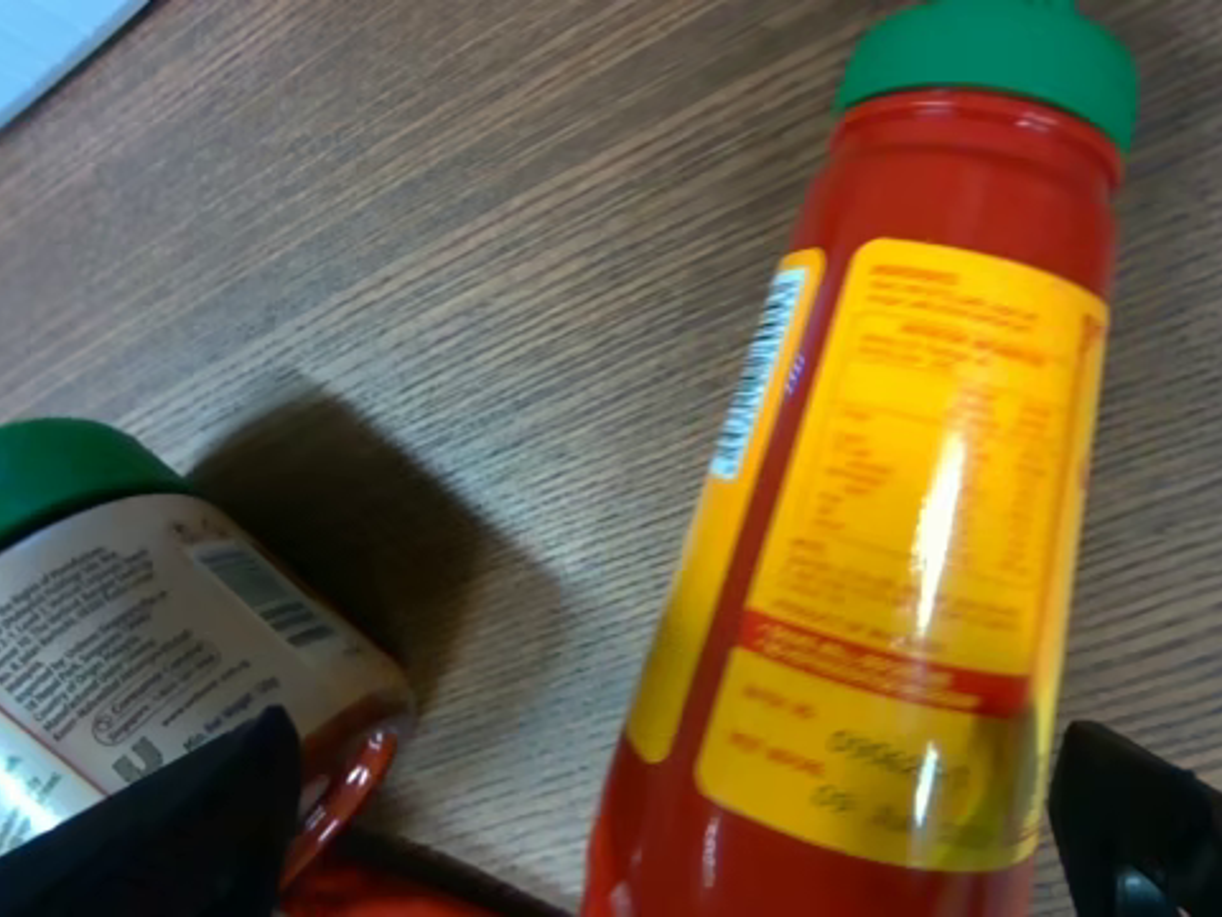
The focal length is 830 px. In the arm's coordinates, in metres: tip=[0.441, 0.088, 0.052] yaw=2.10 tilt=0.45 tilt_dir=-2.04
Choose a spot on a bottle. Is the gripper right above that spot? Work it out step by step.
Bottle: pixel (826, 788)
Where the gripper would land: (690, 731)
Error right in the image ≈ 0.018 m
Error up in the image ≈ -0.003 m
Image right, in the arm's axes = (cos(yaw), sin(yaw)) = (cos(2.10), sin(2.10)) = (-0.505, 0.863)
Image up, in the arm's axes = (-sin(yaw), cos(yaw)) = (-0.863, -0.505)
Move = error right × image right + error up × image up = 0.018 × (-0.505, 0.863) + (-0.003) × (-0.863, -0.505) = (-0.007, 0.017) m
Target = tip + move = (0.441, 0.088) + (-0.007, 0.017) = (0.434, 0.105) m
Distance to move = √((-0.007)² + 0.017²) = 0.018 m
Lined up (within 0.02 m)? 0.018 < 0.02, so yes
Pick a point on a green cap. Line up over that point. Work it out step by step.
Green cap: pixel (1024, 49)
Where the gripper would land: (690, 731)
Error right in the image ≈ 0.039 m
Error up in the image ≈ 0.087 m
Image right, in the arm's axes = (cos(yaw), sin(yaw)) = (cos(2.10), sin(2.10)) = (-0.505, 0.863)
Image up, in the arm's axes = (-sin(yaw), cos(yaw)) = (-0.863, -0.505)
Move = error right × image right + error up × image up = 0.039 × (-0.505, 0.863) + 0.087 × (-0.863, -0.505) = (-0.095, -0.010) m
Target = tip + move = (0.441, 0.088) + (-0.095, -0.010) = (0.346, 0.078) m
Distance to move = √((-0.095)² + (-0.010)²) = 0.096 m
Lined up already (within 0.02 m)? 0.096 ≥ 0.02, so no
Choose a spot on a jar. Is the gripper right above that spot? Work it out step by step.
Jar: pixel (98, 627)
Where the gripper would land: (690, 731)
Error right in the image ≈ -0.095 m
Error up in the image ≈ 0.006 m
Image right, in the arm's axes = (cos(yaw), sin(yaw)) = (cos(2.10), sin(2.10)) = (-0.505, 0.863)
Image up, in the arm's axes = (-sin(yaw), cos(yaw)) = (-0.863, -0.505)
Move = error right × image right + error up × image up = -0.095 × (-0.505, 0.863) + 0.006 × (-0.863, -0.505) = (0.043, -0.085) m
Target = tip + move = (0.441, 0.088) + (0.043, -0.085) = (0.484, 0.003) m
Distance to move = √(0.043² + (-0.085)²) = 0.095 m
Lined up (within 0.02 m)? 0.095 ≥ 0.02, so no
